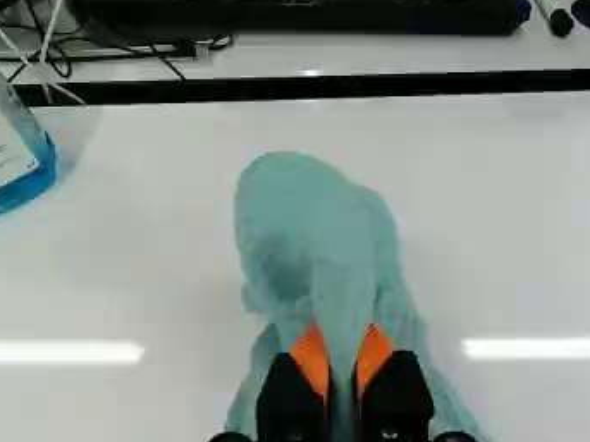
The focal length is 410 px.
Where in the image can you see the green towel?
(298, 227)

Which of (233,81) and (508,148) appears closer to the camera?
(508,148)

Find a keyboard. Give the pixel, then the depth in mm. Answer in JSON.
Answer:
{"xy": [289, 2], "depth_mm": 429}

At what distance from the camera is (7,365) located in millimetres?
247

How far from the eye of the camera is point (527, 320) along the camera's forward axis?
23.1cm

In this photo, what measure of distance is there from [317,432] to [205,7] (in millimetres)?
428

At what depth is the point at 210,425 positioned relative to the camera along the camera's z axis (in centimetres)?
21.2

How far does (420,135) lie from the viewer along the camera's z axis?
34.5 centimetres

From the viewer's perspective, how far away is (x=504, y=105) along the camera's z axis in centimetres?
36.1

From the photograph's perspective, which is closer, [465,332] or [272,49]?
[465,332]

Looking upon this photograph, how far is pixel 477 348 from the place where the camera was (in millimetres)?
224

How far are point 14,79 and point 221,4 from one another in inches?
8.10

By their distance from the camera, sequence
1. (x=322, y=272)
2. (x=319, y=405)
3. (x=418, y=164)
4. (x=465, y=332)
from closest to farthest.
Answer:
(x=319, y=405), (x=322, y=272), (x=465, y=332), (x=418, y=164)

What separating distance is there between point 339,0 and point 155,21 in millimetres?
181

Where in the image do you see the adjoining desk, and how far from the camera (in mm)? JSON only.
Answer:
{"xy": [367, 45], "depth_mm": 426}

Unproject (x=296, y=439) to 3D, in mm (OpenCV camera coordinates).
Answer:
(0, 63, 113)

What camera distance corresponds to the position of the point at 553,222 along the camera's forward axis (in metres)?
0.28

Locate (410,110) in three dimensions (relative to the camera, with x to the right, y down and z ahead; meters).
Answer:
(0.102, -0.096, 0.365)

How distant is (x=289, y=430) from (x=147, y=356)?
154mm

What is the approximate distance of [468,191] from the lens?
0.30 meters
